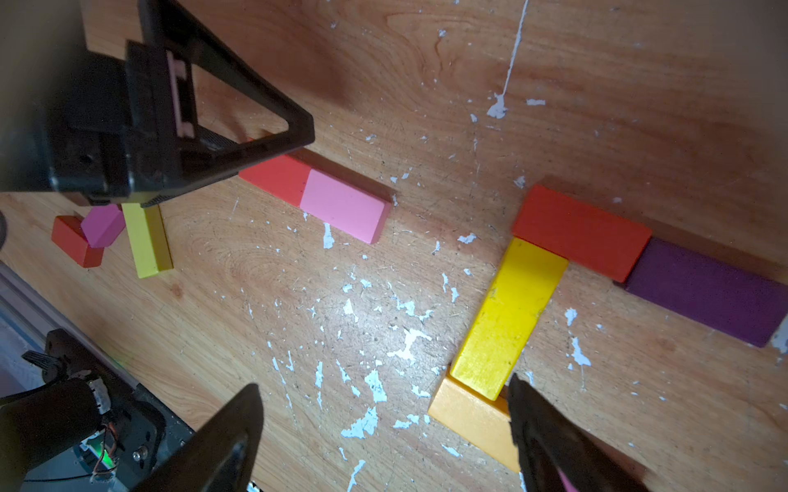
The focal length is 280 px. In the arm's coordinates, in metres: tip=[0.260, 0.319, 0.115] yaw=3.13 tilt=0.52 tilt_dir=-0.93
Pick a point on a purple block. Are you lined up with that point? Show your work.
Purple block: at (710, 303)
Where the gripper would land: (435, 311)
Gap right in the image ≈ 0.134 m
Gap up in the image ≈ 0.022 m
Image right, in the arm's axes = (cos(yaw), sin(yaw)) = (cos(3.13), sin(3.13)) = (-1.000, 0.012)
Image up, in the arm's axes = (-sin(yaw), cos(yaw)) = (-0.012, -1.000)
Move = gap right × image right + gap up × image up = 0.134 × (-1.000, 0.012) + 0.022 × (-0.012, -1.000) = (-0.134, -0.020) m
New position = tip + move = (0.260, 0.319) + (-0.134, -0.020) = (0.126, 0.299) m
Length of the move = √((-0.134)² + (-0.020)²) = 0.135 m
Lined up (within 0.02 m)? 0.135 ≥ 0.02, so no
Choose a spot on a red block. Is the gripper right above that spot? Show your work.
Red block: at (597, 240)
Where the gripper would land: (435, 311)
Gap right in the image ≈ 0.087 m
Gap up in the image ≈ 0.048 m
Image right, in the arm's axes = (cos(yaw), sin(yaw)) = (cos(3.13), sin(3.13)) = (-1.000, 0.012)
Image up, in the arm's axes = (-sin(yaw), cos(yaw)) = (-0.012, -1.000)
Move = gap right × image right + gap up × image up = 0.087 × (-1.000, 0.012) + 0.048 × (-0.012, -1.000) = (-0.088, -0.047) m
New position = tip + move = (0.260, 0.319) + (-0.088, -0.047) = (0.172, 0.272) m
Length of the move = √((-0.088)² + (-0.047)²) = 0.100 m
Lined up (within 0.02 m)? 0.100 ≥ 0.02, so no
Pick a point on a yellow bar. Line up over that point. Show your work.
Yellow bar: at (526, 281)
Where the gripper would land: (435, 311)
Gap right in the image ≈ 0.054 m
Gap up in the image ≈ 0.026 m
Image right, in the arm's axes = (cos(yaw), sin(yaw)) = (cos(3.13), sin(3.13)) = (-1.000, 0.012)
Image up, in the arm's axes = (-sin(yaw), cos(yaw)) = (-0.012, -1.000)
Move = gap right × image right + gap up × image up = 0.054 × (-1.000, 0.012) + 0.026 × (-0.012, -1.000) = (-0.054, -0.025) m
New position = tip + move = (0.260, 0.319) + (-0.054, -0.025) = (0.206, 0.294) m
Length of the move = √((-0.054)² + (-0.025)²) = 0.060 m
Already lined up (within 0.02 m)? 0.060 ≥ 0.02, so no
